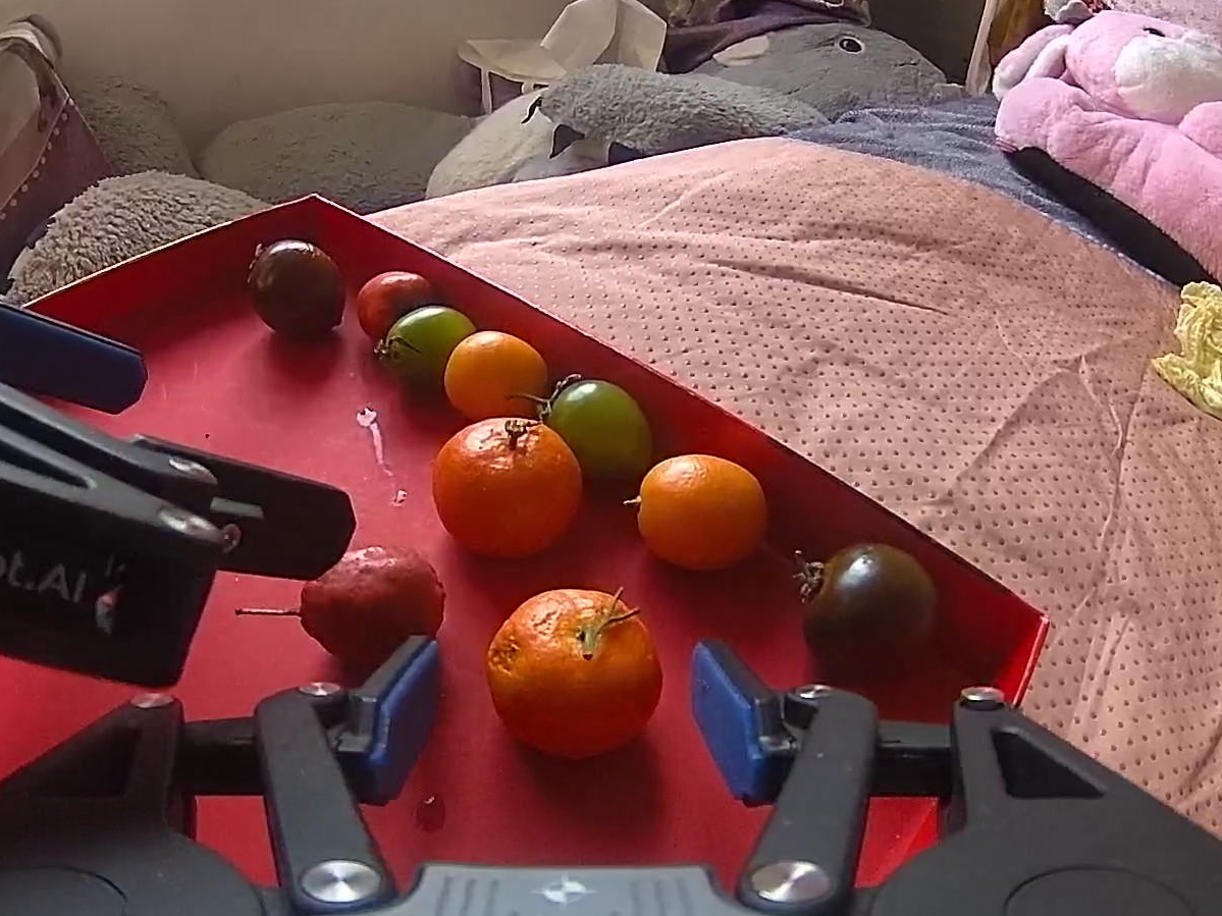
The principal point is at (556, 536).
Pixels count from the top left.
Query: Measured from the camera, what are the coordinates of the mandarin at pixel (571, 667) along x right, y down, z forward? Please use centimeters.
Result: (0.1, 4.0, 15.6)
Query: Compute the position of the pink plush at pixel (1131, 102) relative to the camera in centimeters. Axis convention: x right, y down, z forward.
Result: (43.0, -28.5, 40.7)
